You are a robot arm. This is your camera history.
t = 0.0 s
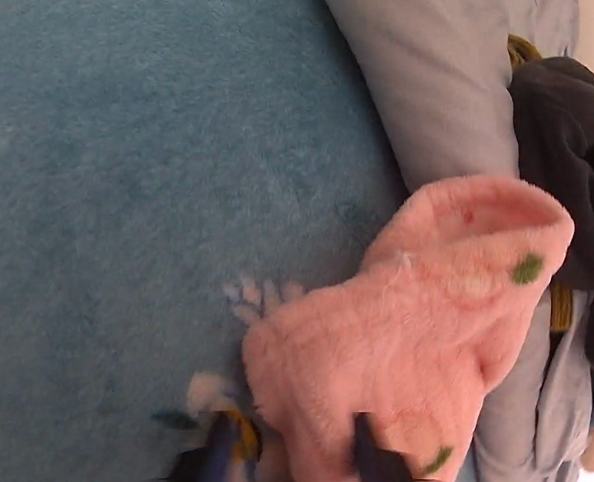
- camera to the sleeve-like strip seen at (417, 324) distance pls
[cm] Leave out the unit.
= 11.3
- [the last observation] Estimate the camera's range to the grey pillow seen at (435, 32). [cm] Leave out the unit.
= 15.1
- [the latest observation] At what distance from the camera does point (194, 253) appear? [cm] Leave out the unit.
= 13.3
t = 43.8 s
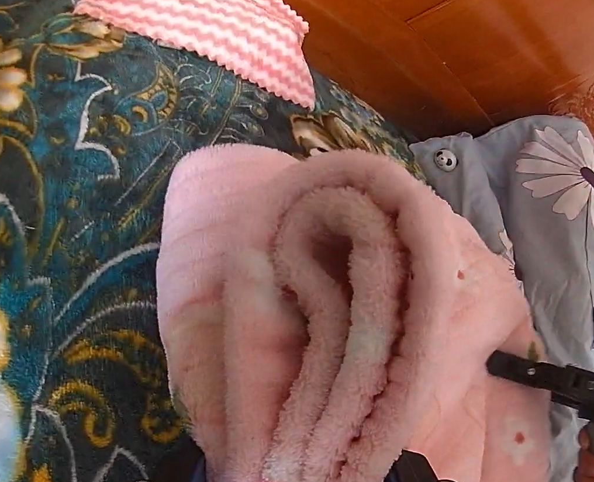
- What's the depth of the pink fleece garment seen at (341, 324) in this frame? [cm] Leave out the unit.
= 9.7
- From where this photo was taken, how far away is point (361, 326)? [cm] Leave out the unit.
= 9.1
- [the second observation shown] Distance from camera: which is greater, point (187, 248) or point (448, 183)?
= point (448, 183)
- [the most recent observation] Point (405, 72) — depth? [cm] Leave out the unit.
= 45.6
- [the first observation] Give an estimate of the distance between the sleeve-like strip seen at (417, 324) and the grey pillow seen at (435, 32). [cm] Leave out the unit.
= 14.5
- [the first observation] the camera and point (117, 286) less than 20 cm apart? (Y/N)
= Y
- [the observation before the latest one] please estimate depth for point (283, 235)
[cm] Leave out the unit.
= 15.7
